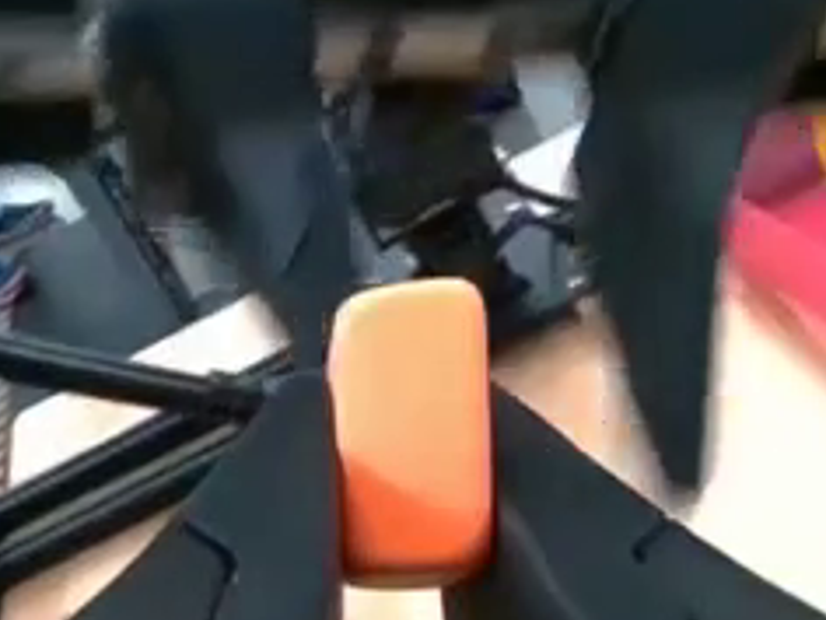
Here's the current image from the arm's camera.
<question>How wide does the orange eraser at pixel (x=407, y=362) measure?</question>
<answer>11mm</answer>
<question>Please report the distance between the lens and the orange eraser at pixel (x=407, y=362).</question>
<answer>87mm</answer>
